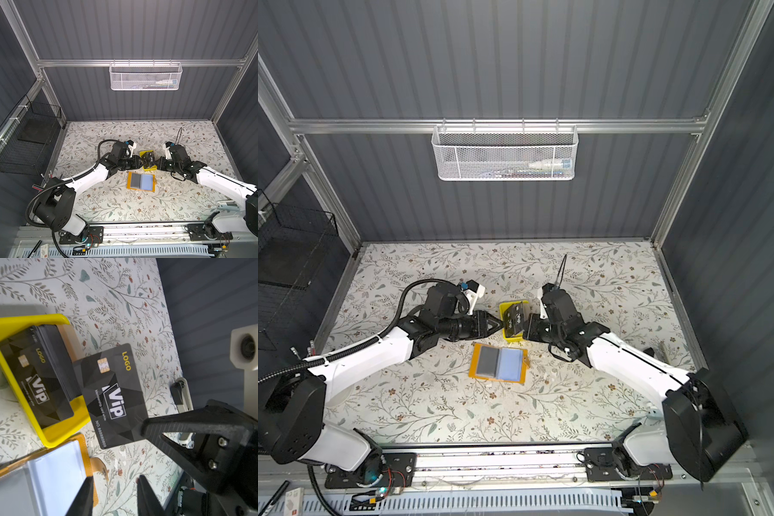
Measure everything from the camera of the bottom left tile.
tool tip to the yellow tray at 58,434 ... 4.4 in.
